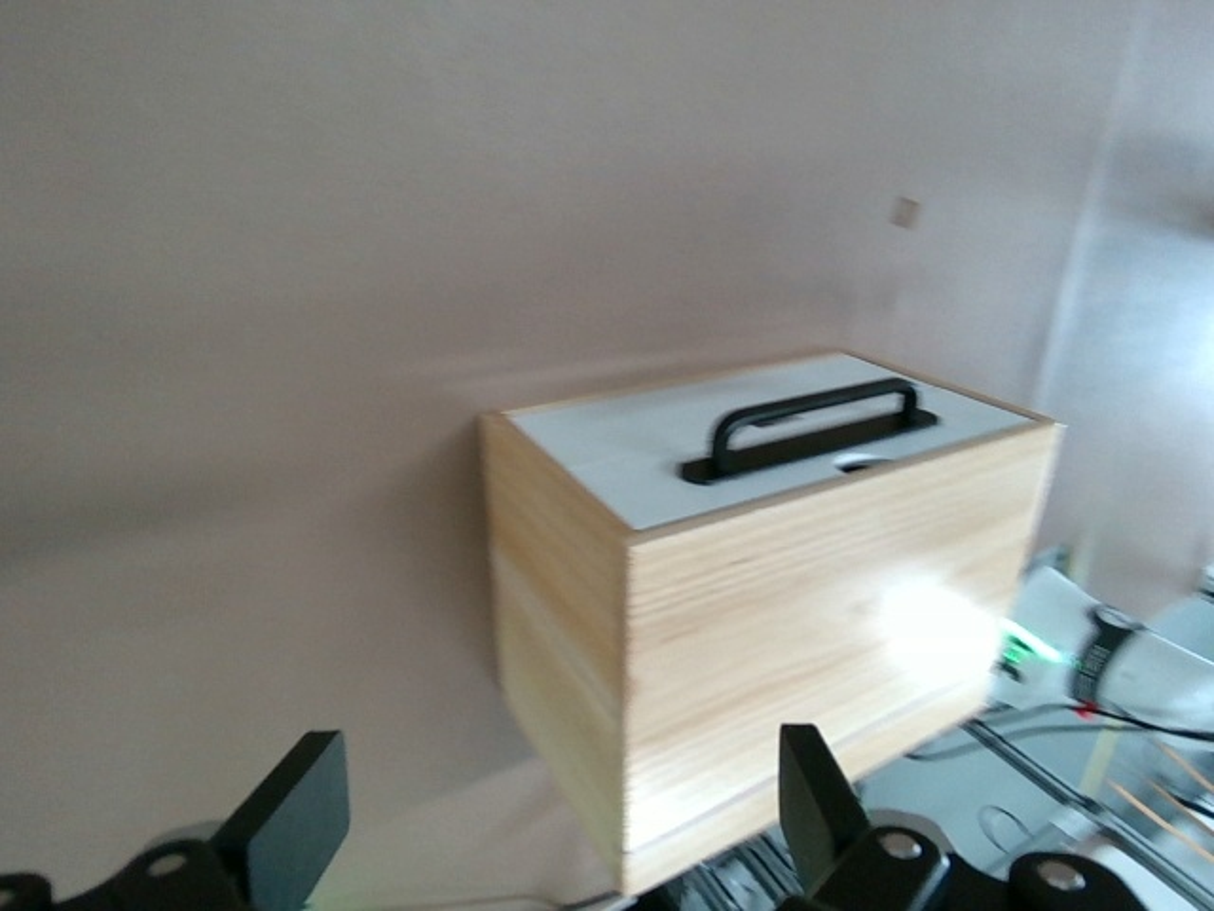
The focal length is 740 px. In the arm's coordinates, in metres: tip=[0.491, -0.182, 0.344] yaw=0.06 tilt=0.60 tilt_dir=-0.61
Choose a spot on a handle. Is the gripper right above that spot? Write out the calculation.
Handle: pixel (727, 464)
Going straight down, the gripper lands at: (323, 350)
Gap right in the image ≈ 0.185 m
Gap up in the image ≈ -0.053 m
Image right, in the arm's axes = (cos(yaw), sin(yaw)) = (cos(0.06), sin(0.06)) = (0.998, 0.060)
Image up, in the arm's axes = (-sin(yaw), cos(yaw)) = (-0.060, 0.998)
Move = gap right × image right + gap up × image up = 0.185 × (0.998, 0.060) + (-0.053) × (-0.060, 0.998) = (0.188, -0.042) m
Target = tip + move = (0.491, -0.182) + (0.188, -0.042) = (0.679, -0.224) m
Length of the move = √(0.188² + (-0.042)²) = 0.193 m
Lined up (within 0.02 m)? 0.193 ≥ 0.02, so no
